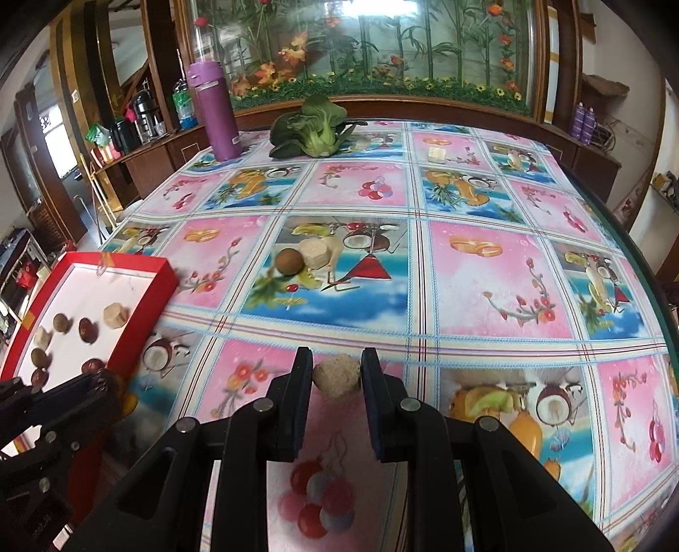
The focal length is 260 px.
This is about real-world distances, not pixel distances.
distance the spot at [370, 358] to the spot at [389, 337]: 2 inches
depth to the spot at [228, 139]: 17 inches
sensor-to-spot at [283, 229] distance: 10 inches
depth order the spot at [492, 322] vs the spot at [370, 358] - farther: the spot at [492, 322]
